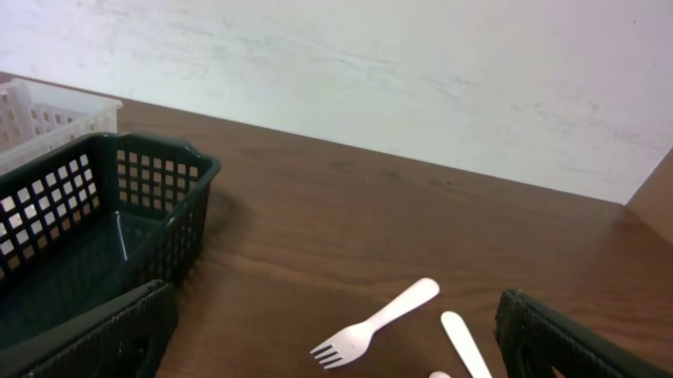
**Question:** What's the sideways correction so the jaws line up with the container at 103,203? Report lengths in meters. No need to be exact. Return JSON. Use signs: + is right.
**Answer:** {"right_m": -0.23}

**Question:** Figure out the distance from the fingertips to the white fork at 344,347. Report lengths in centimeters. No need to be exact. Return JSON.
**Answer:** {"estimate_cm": 20}

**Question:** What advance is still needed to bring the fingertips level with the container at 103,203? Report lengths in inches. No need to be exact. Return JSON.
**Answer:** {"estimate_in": 9}

